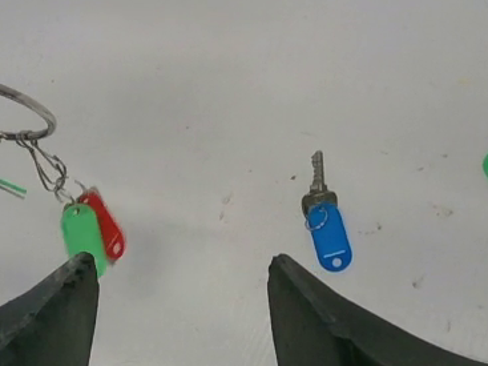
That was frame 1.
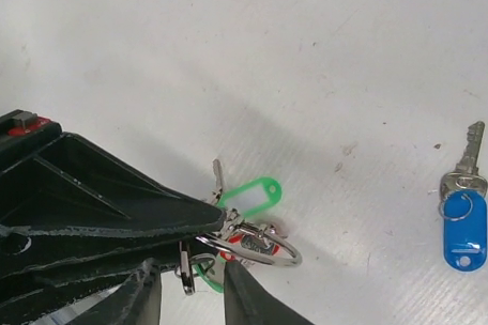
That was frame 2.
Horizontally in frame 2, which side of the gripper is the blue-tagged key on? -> Right.
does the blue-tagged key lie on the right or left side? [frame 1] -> Right.
